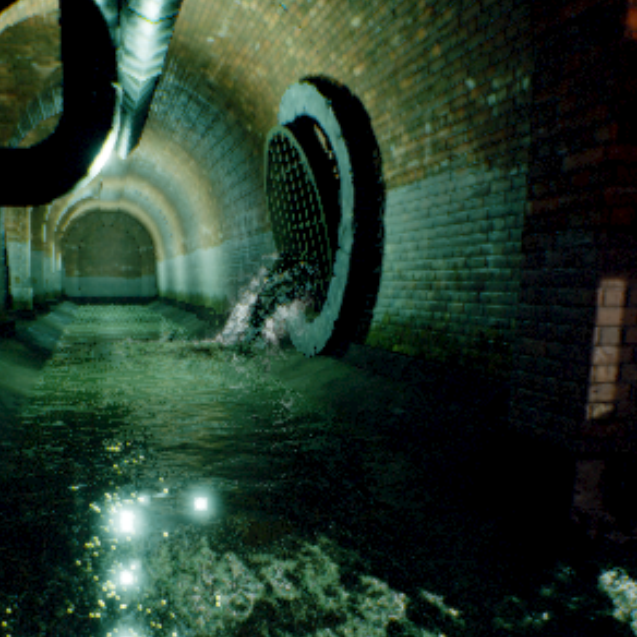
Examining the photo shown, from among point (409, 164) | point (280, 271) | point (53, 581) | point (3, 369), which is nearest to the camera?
point (53, 581)

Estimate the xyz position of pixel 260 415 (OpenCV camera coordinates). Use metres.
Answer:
(-0.60, 1.01, 6.96)

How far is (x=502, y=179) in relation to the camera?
5596 millimetres

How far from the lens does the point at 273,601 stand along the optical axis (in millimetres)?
3008

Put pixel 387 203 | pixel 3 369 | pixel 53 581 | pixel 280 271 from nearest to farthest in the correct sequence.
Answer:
pixel 53 581 < pixel 387 203 < pixel 3 369 < pixel 280 271

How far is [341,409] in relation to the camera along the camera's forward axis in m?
6.82

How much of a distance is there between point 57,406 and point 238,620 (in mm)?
4838

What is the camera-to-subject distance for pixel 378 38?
7.23 metres

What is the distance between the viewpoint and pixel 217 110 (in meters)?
12.9

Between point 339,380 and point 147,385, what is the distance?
318 cm

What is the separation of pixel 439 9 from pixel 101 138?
12.7ft

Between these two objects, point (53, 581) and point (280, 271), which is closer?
point (53, 581)

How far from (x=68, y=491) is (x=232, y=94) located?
8.81 meters

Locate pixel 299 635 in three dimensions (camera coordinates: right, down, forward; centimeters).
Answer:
(-8, 131, 270)

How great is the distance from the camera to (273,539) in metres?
3.78

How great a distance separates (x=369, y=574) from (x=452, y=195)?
3870mm

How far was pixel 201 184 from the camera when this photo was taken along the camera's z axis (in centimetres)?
1799

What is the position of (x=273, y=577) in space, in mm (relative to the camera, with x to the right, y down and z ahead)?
(-221, 1282, 3272)

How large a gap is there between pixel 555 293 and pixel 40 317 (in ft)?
54.6

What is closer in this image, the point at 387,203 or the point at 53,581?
the point at 53,581

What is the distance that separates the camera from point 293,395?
7.80 metres

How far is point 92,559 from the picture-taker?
11.2 ft

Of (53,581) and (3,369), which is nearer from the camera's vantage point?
(53,581)
